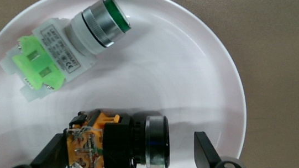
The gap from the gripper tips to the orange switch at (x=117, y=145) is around 3.0 cm.
